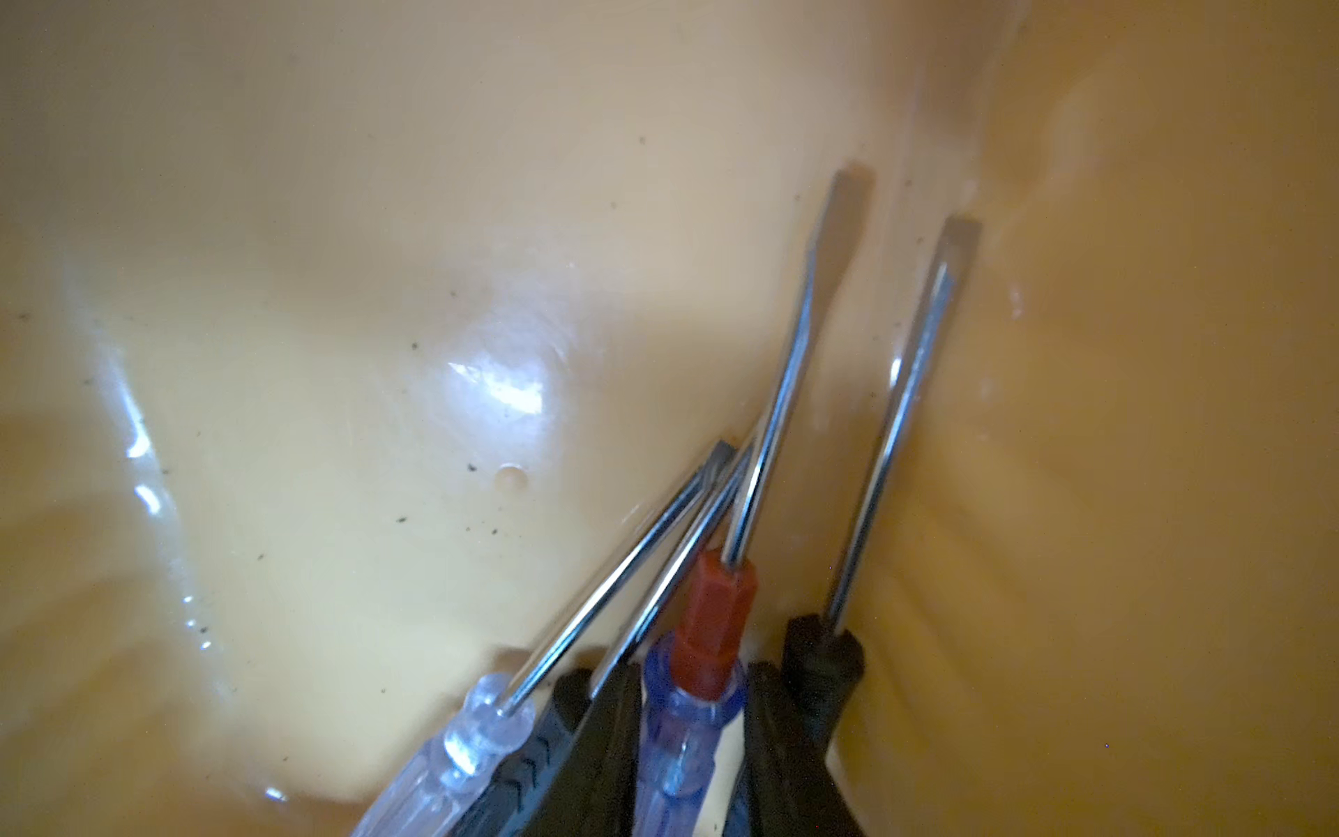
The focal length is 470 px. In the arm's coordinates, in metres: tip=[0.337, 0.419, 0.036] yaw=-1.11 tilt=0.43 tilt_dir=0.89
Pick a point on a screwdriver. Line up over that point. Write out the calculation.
Screwdriver: pixel (713, 615)
Spot straight below the gripper: (679, 687)
Error right in the image ≈ 0.007 m
Error up in the image ≈ 0.016 m
Image right, in the arm's axes = (cos(yaw), sin(yaw)) = (cos(-1.11), sin(-1.11)) = (0.445, -0.896)
Image up, in the arm's axes = (-sin(yaw), cos(yaw)) = (0.896, 0.445)
Move = error right · image right + error up · image up = 0.007 · (0.445, -0.896) + 0.016 · (0.896, 0.445) = (0.017, 0.001) m
Target = tip + move = (0.337, 0.419) + (0.017, 0.001) = (0.354, 0.420) m
Distance to move = √(0.017² + 0.001²) = 0.017 m
Lined up before the move (within 0.02 m)? 0.017 < 0.02, so yes
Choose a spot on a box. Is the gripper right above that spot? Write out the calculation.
Box: pixel (326, 326)
Spot straight below the gripper: (679, 687)
Error right in the image ≈ -0.061 m
Error up in the image ≈ 0.067 m
Image right, in the arm's axes = (cos(yaw), sin(yaw)) = (cos(-1.11), sin(-1.11)) = (0.445, -0.896)
Image up, in the arm's axes = (-sin(yaw), cos(yaw)) = (0.896, 0.445)
Move = error right · image right + error up · image up = -0.061 · (0.445, -0.896) + 0.067 · (0.896, 0.445) = (0.033, 0.084) m
Target = tip + move = (0.337, 0.419) + (0.033, 0.084) = (0.370, 0.503) m
Distance to move = √(0.033² + 0.084²) = 0.090 m
Lined up (within 0.02 m)? 0.090 ≥ 0.02, so no
